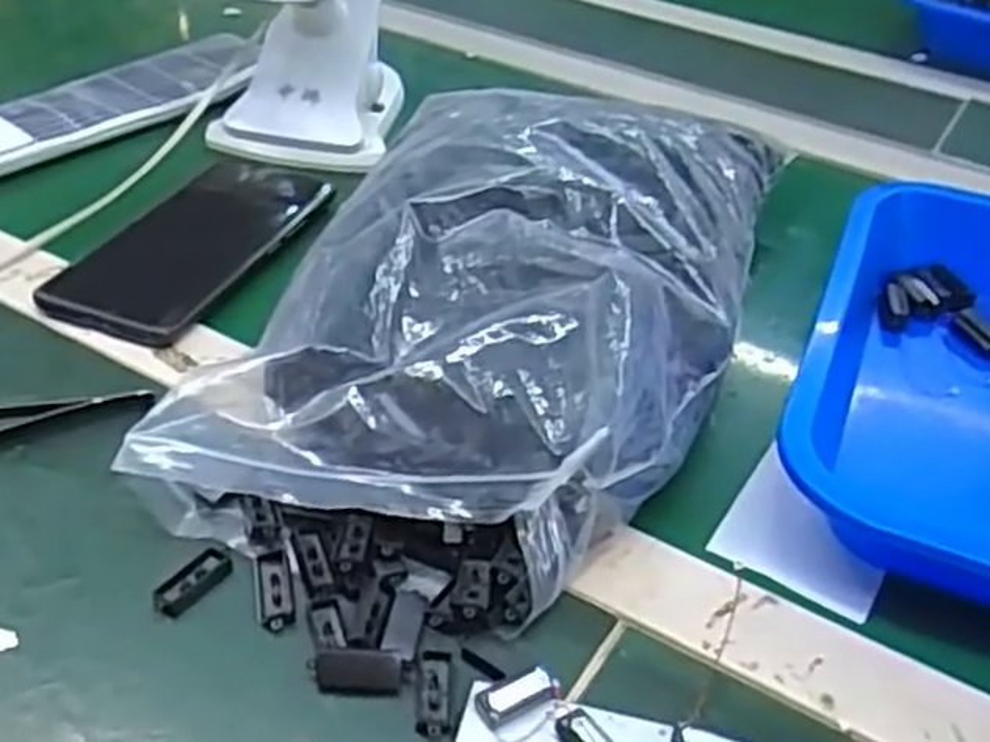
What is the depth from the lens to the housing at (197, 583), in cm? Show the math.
Opposite edges: (156, 611), (227, 554)
Physical size parallel to the image plane ~ 3.2 cm
Size in the image = sqrt((227 - 156)**2 + (611 - 554)**2) = 91 px
Focal length ~ 1050 px
Distance = focal length * physical size / size in the image = 1050 * 3.2 / 91 = 36.9 cm
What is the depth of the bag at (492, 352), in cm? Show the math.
Opposite edges: (787, 153), (318, 681)
Physical size parallel to the image plane ~ 30.1 cm
Size in the image = sqrt((787 - 318)**2 + (681 - 153)**2) = 706 px
Distance = focal length * physical size / size in the image = 1050 * 30.1 / 706 = 44.8 cm
